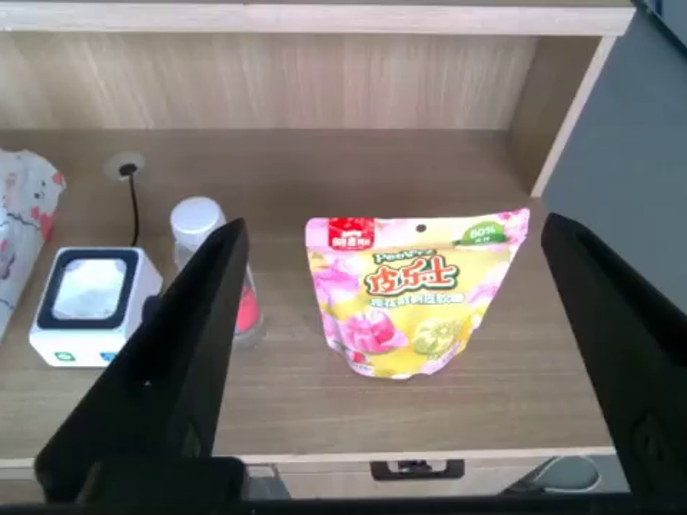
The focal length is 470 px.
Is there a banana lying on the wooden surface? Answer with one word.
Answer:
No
Estimate the distance from the camera to the snack pouch at (417,292). Answer in cm.
Answer:
38.4 centimetres
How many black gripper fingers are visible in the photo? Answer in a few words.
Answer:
Two gripper fingers
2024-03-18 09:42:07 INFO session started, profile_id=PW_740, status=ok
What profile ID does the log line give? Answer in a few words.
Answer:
PW_740
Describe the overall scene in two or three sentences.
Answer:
A black two-fingered gripper reaches toward a wooden desk or shelf surface with a pink and yellow snack pouch lying between its fingers. To the left are a small white device with a dark-framed front, a clear container with a white lid and something red inside, and part of a white patterned item. A black cable comes out of a round hole in the surface.
